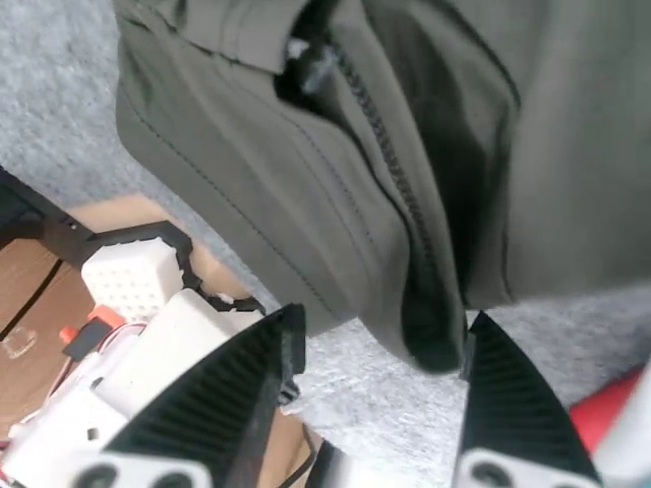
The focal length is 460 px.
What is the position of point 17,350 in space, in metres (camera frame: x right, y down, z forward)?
(-0.238, 0.079, 0.344)

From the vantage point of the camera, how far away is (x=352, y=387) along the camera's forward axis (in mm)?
228

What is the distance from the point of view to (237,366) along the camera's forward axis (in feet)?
0.34

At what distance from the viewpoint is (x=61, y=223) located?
23.5 centimetres

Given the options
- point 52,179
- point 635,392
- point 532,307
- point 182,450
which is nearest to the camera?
point 182,450

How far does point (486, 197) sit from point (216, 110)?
0.07 meters

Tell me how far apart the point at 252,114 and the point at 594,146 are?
8.2 centimetres

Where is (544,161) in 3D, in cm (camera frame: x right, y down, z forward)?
(4.7, -1.9, 10.4)

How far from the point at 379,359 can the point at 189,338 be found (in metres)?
0.08

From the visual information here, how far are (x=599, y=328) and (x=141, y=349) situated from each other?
153 mm

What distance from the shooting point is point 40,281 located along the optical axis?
0.29m

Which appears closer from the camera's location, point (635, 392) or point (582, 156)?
point (582, 156)

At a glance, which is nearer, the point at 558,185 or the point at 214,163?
the point at 558,185

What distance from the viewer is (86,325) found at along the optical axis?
0.25 m

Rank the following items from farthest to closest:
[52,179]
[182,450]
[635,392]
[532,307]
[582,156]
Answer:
[52,179], [532,307], [635,392], [582,156], [182,450]

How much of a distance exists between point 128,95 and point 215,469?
118 mm

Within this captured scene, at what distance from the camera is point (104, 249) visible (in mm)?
224

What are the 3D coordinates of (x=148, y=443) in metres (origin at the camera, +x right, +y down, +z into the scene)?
(-0.033, 0.035, 0.080)

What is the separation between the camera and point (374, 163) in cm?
11.5

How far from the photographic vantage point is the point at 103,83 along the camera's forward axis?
16.0 centimetres

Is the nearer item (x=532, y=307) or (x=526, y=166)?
(x=526, y=166)

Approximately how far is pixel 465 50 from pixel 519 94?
15mm

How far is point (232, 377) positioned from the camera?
0.329 feet
